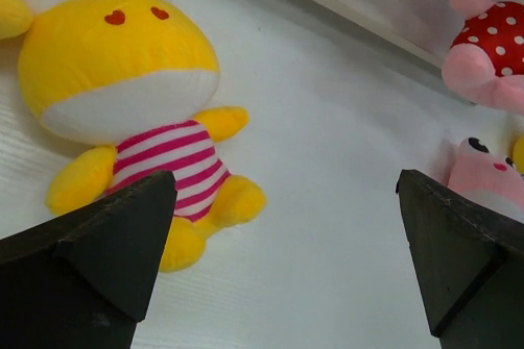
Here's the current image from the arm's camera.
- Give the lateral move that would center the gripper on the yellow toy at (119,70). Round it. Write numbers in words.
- left nine centimetres
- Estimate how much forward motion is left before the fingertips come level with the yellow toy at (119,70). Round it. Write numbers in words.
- nine centimetres
